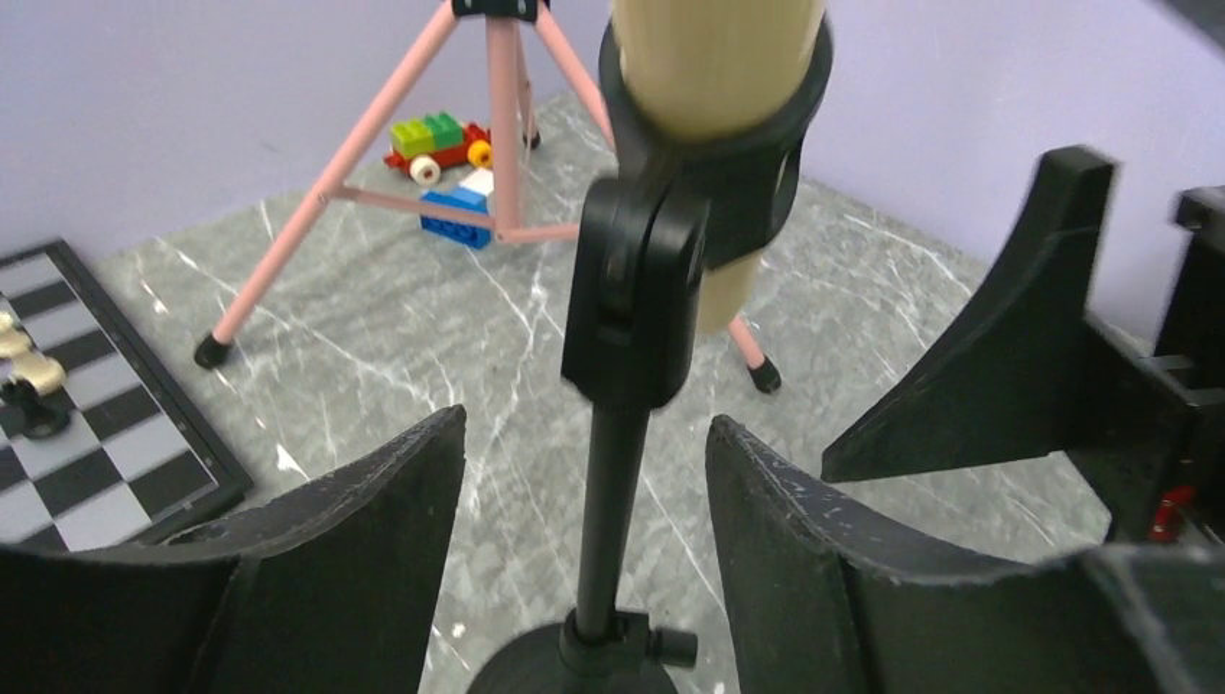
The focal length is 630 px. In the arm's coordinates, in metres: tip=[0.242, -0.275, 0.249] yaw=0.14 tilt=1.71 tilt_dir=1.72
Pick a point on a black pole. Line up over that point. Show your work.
Black pole: at (619, 425)
Spot straight below the gripper: (585, 424)
Error right in the image ≈ 0.006 m
Error up in the image ≈ -0.020 m
Image right, in the arm's axes = (cos(yaw), sin(yaw)) = (cos(0.14), sin(0.14)) = (0.990, 0.140)
Image up, in the arm's axes = (-sin(yaw), cos(yaw)) = (-0.140, 0.990)
Move = error right × image right + error up × image up = 0.006 × (0.990, 0.140) + (-0.020) × (-0.140, 0.990) = (0.009, -0.019) m
Target = tip + move = (0.242, -0.275) + (0.009, -0.019) = (0.251, -0.294) m
Length of the move = √(0.009² + (-0.019)²) = 0.021 m
Lined up before moving (within 0.02 m)? 0.021 ≥ 0.02, so no
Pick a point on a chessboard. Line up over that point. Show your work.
Chessboard: at (133, 476)
Spot straight below the gripper: (585, 424)
Error right in the image ≈ -0.254 m
Error up in the image ≈ 0.114 m (measured parallel to the ground, though from here the point appears below the landing spot)
Image right, in the arm's axes = (cos(yaw), sin(yaw)) = (cos(0.14), sin(0.14)) = (0.990, 0.140)
Image up, in the arm's axes = (-sin(yaw), cos(yaw)) = (-0.140, 0.990)
Move = error right × image right + error up × image up = -0.254 × (0.990, 0.140) + 0.114 × (-0.140, 0.990) = (-0.267, 0.077) m
Target = tip + move = (0.242, -0.275) + (-0.267, 0.077) = (-0.025, -0.198) m
Length of the move = √((-0.267)² + 0.077²) = 0.278 m
Lined up before moving (within 0.02 m)? 0.278 ≥ 0.02, so no
